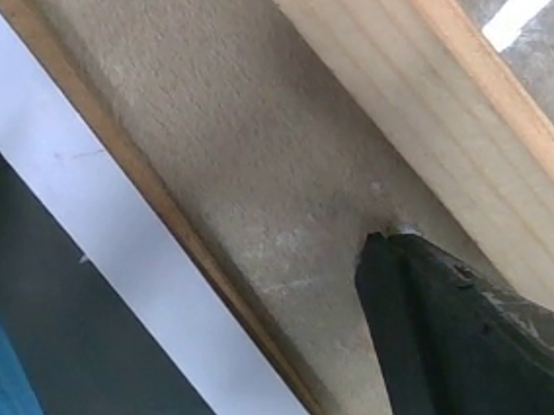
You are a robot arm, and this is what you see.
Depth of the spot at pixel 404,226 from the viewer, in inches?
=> It's 6 inches away.
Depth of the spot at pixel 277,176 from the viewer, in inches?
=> It's 6 inches away.
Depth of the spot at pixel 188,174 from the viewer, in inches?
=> It's 6 inches away.
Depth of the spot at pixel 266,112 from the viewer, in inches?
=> It's 6 inches away.
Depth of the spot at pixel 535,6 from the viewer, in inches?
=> It's 5 inches away.
